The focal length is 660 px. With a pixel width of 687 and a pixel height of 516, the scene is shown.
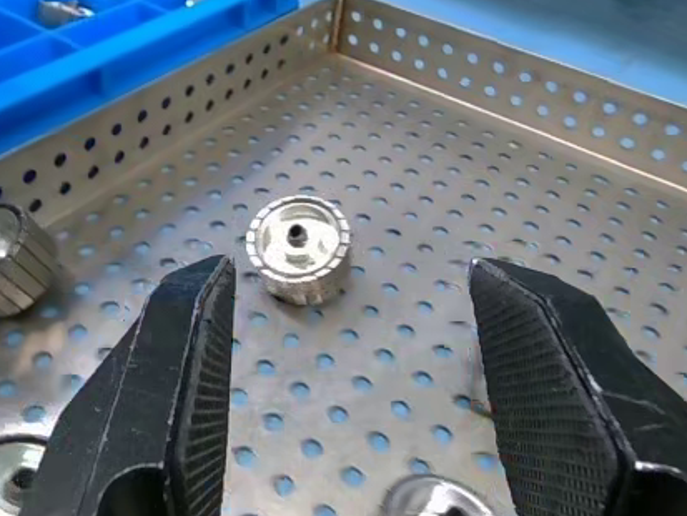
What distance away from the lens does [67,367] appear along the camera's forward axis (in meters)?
0.21

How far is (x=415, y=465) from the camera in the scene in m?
0.20

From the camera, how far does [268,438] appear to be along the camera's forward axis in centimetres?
20.3

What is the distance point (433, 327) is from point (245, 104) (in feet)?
0.54

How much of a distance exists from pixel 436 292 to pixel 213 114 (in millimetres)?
145

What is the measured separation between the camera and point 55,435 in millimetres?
65

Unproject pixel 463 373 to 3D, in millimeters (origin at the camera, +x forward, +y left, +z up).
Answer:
(231, -40, -39)

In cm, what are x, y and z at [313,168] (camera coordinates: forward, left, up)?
(30.6, 1.5, 4.2)

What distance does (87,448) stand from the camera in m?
0.06

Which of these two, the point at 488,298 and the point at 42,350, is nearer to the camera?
the point at 488,298

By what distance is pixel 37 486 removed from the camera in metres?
0.06

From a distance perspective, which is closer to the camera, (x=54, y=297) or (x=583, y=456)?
(x=583, y=456)

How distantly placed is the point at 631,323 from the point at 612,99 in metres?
0.13

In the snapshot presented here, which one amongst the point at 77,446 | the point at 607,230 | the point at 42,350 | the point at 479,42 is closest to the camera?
the point at 77,446

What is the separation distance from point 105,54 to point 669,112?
0.849 ft

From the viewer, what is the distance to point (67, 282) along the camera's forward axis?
9.33 inches

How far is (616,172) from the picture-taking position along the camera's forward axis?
332mm

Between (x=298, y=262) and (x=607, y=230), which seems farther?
(x=607, y=230)

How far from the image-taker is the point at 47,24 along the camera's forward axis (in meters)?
0.33

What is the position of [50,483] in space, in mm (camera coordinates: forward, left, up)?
(60, 27, -21)

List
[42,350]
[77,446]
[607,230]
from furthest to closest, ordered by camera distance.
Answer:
[607,230] → [42,350] → [77,446]

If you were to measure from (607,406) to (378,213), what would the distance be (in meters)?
0.22

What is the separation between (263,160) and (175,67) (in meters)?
0.06
